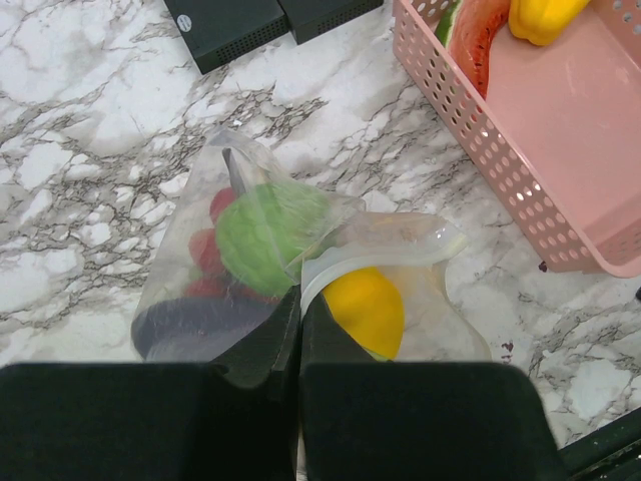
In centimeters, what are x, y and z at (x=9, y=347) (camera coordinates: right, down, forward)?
(-29.6, 9.6, 36.5)

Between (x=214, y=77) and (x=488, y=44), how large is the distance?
27.2 centimetres

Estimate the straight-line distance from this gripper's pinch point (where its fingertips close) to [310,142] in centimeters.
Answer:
26.3

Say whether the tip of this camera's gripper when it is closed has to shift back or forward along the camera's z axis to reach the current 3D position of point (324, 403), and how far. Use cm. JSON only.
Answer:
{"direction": "back", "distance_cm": 11.8}

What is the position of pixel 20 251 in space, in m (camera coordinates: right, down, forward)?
(-0.297, 0.005, 0.380)

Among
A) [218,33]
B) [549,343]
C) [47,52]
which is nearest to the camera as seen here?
[549,343]

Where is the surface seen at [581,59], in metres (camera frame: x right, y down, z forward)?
(0.253, -0.182, 0.381)

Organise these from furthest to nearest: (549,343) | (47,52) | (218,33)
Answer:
(47,52) → (218,33) → (549,343)

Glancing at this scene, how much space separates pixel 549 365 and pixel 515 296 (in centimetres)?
6.5

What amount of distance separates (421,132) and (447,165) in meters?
0.041

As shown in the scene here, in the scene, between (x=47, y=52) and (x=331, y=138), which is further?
(x=47, y=52)

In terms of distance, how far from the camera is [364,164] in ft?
1.238

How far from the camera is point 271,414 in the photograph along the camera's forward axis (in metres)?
0.052

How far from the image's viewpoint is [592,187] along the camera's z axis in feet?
1.185

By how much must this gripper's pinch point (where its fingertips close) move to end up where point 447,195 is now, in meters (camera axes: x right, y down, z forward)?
(0.123, -0.065, 0.220)

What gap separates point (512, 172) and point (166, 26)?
0.376m

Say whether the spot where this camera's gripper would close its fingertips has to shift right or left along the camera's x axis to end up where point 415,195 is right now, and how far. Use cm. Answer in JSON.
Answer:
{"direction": "right", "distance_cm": 9.3}

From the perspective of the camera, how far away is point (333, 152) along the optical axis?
0.381 meters

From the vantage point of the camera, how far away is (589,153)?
0.366 meters

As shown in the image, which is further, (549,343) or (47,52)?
(47,52)

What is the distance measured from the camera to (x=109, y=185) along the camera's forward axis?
0.386m

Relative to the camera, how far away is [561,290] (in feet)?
1.150

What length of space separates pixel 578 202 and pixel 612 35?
0.175 metres

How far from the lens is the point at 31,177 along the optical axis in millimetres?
392

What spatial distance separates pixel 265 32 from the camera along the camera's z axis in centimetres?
38.9

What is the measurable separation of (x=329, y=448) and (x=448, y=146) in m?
0.384
